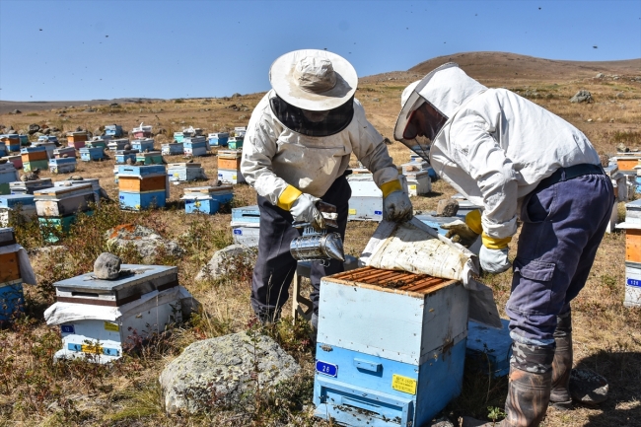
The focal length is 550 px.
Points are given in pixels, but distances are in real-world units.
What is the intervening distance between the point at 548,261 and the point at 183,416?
6.89 feet

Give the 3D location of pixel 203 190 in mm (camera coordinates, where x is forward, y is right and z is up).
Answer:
(9477, -2023, 393)

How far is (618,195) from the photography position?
819cm

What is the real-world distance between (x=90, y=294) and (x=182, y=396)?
1.25 metres

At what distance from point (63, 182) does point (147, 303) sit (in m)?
5.51

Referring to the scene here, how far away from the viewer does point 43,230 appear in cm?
726

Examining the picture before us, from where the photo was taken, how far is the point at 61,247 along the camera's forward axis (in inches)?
270

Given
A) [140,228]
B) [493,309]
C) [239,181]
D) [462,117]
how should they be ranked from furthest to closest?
[239,181] → [140,228] → [493,309] → [462,117]

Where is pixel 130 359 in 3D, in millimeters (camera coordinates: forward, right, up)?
(3793, -1315, -1011)

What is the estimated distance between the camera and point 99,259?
13.2ft

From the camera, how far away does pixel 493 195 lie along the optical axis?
98.3 inches

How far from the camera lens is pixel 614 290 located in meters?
5.14

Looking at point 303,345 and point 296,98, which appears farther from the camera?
point 303,345

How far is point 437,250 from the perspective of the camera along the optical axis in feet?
10.2

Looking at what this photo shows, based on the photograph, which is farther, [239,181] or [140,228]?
[239,181]

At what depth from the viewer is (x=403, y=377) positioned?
2.69 metres

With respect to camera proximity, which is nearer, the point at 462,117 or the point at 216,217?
the point at 462,117

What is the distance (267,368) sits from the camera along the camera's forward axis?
3254mm

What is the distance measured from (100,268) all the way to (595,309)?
4.03 meters

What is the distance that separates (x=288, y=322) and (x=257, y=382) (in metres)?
0.82

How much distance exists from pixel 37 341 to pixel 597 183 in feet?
13.1

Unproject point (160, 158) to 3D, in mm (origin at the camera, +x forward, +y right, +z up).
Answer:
(13453, -3938, 1357)

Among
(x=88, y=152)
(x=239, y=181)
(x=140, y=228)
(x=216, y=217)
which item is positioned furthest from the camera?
(x=88, y=152)
